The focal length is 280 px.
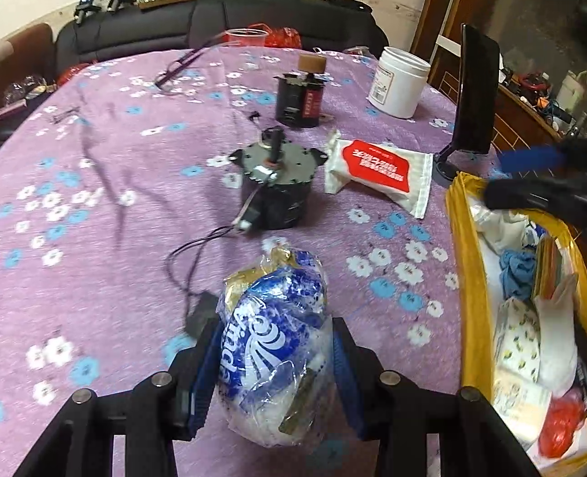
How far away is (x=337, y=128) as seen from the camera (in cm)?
34.1

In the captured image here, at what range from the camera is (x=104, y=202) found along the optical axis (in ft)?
0.702

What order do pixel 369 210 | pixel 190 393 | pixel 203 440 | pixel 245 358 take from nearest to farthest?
pixel 190 393 < pixel 245 358 < pixel 203 440 < pixel 369 210

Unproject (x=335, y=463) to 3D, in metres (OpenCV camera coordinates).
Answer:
(0.028, 0.133, 0.126)

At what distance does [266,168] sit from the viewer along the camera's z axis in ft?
0.634

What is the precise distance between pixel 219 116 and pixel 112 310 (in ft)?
0.846

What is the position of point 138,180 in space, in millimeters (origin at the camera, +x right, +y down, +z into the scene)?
(-149, -58, 237)

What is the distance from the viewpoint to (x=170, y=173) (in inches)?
9.74

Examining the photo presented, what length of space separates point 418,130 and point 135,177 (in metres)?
0.398

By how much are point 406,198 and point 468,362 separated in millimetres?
163

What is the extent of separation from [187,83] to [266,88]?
13.5 centimetres

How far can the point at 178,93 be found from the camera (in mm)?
360

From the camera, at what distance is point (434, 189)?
0.301 meters

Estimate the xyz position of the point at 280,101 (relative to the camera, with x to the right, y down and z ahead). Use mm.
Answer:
(-13, -165, 307)

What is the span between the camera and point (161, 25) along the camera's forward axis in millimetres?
948

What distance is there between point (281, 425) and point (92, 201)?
24.9cm

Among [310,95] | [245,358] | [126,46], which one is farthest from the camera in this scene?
[126,46]

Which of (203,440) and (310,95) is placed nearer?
(203,440)

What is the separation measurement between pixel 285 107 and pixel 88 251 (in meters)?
0.259

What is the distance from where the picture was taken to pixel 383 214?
25.9 cm

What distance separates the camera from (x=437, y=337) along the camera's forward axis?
18.9 centimetres

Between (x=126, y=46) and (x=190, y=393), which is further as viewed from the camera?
(x=126, y=46)

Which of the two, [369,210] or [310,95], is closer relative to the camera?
[369,210]
